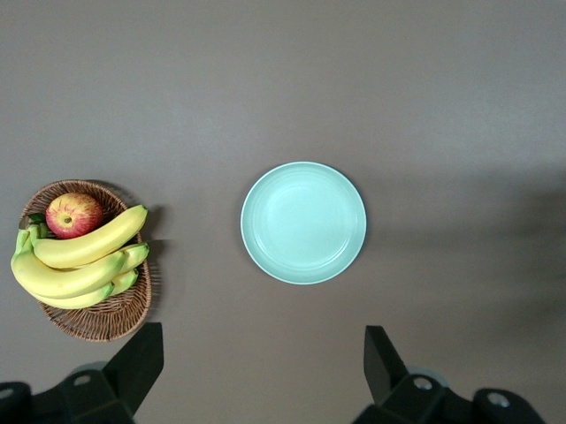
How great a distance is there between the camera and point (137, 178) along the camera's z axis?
56.6 centimetres

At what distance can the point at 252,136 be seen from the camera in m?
0.548

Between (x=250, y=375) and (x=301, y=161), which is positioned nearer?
(x=301, y=161)

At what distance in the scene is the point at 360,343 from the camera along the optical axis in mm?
601

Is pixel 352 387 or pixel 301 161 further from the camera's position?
pixel 352 387

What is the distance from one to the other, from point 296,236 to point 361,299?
0.515ft

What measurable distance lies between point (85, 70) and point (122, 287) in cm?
35.2

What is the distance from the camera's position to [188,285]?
1.955ft

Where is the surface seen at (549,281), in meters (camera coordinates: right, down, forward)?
(0.442, 0.110, 0.569)

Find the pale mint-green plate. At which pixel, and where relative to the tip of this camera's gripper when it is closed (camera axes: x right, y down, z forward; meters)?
(302, 222), offset (0.038, -0.052, 0.399)

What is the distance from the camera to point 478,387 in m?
0.606

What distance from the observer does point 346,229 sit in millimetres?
557

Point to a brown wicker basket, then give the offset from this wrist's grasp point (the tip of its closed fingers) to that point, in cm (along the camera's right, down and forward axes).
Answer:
(98, 319), offset (-31.9, 12.0, 43.4)

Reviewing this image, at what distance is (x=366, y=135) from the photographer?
1.773ft

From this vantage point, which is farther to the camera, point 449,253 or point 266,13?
point 449,253

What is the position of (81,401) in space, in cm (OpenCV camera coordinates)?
(-5.6, 5.1, 9.3)

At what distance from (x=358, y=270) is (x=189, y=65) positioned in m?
0.429

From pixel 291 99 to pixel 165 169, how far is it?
0.233 m

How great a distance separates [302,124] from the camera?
1.777ft
